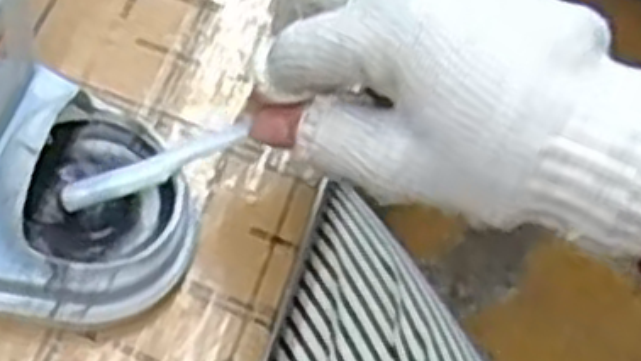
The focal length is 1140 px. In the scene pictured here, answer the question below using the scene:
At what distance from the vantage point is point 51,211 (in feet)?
1.341

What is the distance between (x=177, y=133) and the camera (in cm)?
46.1

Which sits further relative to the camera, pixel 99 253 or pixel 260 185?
pixel 260 185

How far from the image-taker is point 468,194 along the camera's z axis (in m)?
0.358

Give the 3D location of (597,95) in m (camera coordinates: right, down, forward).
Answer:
(0.082, -0.026, 0.353)

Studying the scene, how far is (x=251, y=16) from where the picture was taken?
0.503m

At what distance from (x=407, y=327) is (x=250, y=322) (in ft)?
0.449

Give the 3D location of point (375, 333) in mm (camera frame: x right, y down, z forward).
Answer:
(24, 70, 538)

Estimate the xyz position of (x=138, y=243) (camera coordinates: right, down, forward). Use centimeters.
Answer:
(-6.5, 2.2, 40.5)

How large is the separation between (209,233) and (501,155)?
13.8 cm

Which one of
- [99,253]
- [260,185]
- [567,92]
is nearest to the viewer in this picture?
[567,92]

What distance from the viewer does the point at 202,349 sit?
420 mm

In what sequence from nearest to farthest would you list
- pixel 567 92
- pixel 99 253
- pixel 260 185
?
1. pixel 567 92
2. pixel 99 253
3. pixel 260 185

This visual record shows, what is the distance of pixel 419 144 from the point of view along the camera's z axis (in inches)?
14.08

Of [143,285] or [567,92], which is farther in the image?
[143,285]

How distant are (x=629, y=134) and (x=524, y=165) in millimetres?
31

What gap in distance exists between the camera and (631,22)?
5.419 ft

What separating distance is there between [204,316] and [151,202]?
0.157ft

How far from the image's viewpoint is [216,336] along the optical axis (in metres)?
0.423

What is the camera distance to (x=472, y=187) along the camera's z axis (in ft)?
1.170

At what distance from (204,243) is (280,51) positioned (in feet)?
0.315

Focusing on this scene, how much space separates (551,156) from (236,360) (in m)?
0.142
